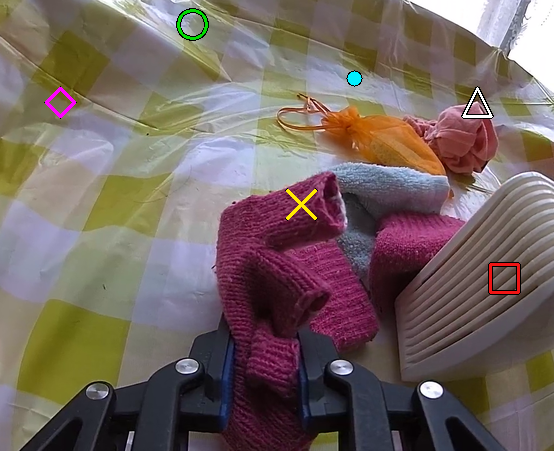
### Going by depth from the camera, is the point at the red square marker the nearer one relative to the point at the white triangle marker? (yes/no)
yes

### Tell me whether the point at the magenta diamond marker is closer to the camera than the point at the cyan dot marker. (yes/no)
yes

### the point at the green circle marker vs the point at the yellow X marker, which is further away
The more distant is the point at the green circle marker.

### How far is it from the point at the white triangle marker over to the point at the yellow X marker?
My estimate is 29.2 cm.

